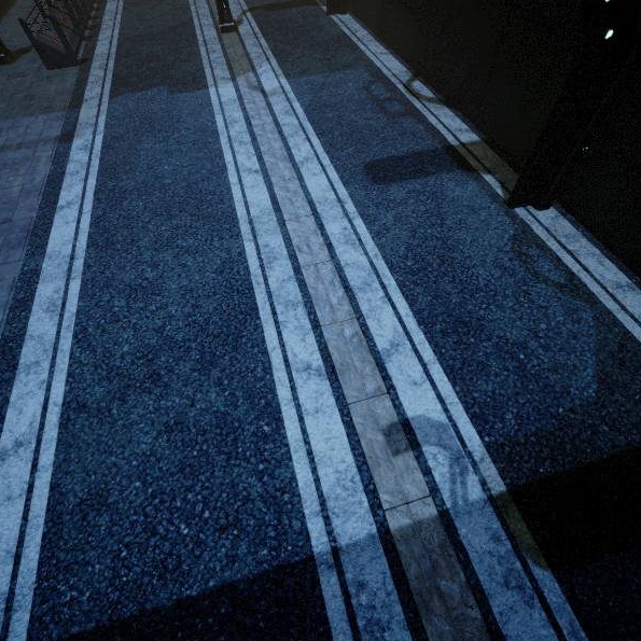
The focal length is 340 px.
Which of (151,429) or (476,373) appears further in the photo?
(476,373)

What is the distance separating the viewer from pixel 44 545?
12.0 ft

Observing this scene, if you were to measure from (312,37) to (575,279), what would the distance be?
11953 mm

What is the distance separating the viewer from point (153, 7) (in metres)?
14.5

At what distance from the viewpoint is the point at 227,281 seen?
5.70 meters

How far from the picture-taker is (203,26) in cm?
1289

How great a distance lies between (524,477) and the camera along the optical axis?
3.94m

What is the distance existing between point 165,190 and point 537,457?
7.87 metres

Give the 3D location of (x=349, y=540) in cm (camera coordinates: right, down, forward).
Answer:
(30, 231, 363)

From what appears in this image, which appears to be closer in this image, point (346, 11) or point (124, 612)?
point (124, 612)

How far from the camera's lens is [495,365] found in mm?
4729

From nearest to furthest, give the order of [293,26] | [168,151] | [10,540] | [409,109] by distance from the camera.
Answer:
[10,540] < [168,151] < [409,109] < [293,26]

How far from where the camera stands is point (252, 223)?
21.4 ft

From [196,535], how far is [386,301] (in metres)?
3.91

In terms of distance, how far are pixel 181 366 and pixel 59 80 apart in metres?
11.6

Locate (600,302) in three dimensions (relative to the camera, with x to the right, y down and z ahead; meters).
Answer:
(4.23, -0.28, 5.28)

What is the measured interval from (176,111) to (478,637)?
38.2 ft

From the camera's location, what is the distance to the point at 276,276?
5742 millimetres

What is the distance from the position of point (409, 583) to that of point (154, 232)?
658 centimetres

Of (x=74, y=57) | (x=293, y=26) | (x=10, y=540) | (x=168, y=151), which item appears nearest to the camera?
(x=10, y=540)

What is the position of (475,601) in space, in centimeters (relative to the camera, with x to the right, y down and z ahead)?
(148, 269, 332)

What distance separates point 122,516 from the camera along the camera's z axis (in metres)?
3.80

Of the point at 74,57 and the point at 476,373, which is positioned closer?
the point at 476,373
